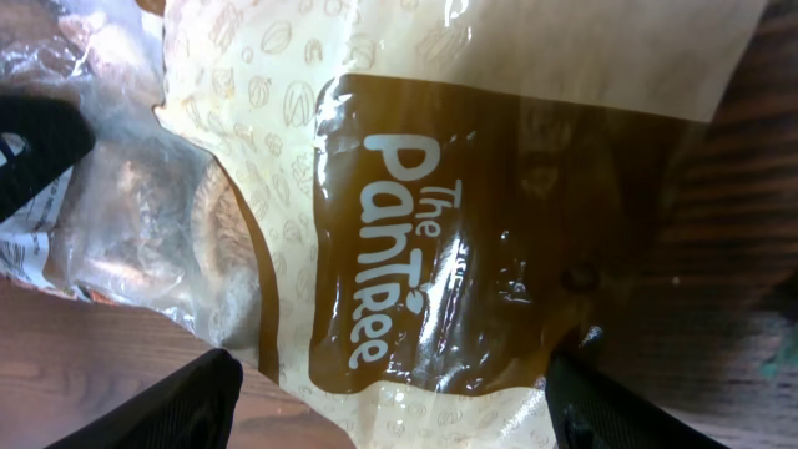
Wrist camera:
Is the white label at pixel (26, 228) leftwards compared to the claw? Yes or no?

Yes

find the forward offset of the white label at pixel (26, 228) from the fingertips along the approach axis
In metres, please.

0.048 m

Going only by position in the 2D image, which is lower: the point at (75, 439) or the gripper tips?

The point at (75, 439)

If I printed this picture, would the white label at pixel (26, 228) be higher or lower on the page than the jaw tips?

Higher

